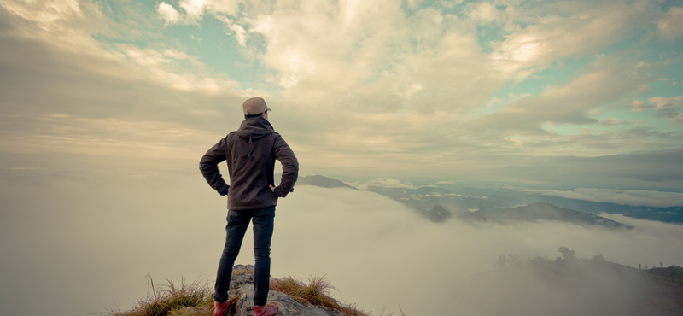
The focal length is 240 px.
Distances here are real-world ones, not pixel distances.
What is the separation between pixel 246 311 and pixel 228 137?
9.88 feet

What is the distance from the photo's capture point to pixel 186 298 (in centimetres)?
512

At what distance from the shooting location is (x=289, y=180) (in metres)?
4.09

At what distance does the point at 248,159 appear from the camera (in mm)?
4105

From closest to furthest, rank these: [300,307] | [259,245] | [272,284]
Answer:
1. [259,245]
2. [300,307]
3. [272,284]

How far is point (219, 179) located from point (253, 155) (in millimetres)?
1218

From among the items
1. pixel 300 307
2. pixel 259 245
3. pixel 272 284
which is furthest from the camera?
pixel 272 284

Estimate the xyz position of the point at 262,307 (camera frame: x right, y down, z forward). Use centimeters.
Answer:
(-128, 244, 394)

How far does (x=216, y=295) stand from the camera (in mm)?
4137

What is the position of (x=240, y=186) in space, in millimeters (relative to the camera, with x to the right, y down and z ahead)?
(-1722, 487, 4129)

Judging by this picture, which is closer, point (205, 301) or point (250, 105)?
point (250, 105)

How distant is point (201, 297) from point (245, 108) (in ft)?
13.8

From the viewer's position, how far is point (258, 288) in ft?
12.7

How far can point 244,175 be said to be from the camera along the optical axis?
4074 millimetres

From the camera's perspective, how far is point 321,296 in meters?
5.56

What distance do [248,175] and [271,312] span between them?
7.60 ft

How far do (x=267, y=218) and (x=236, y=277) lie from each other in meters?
2.84

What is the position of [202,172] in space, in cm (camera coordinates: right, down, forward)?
(-256, 26, 447)

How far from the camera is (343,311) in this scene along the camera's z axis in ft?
18.2

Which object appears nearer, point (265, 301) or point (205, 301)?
point (265, 301)

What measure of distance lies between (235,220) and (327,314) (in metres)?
2.84

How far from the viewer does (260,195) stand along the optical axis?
160 inches
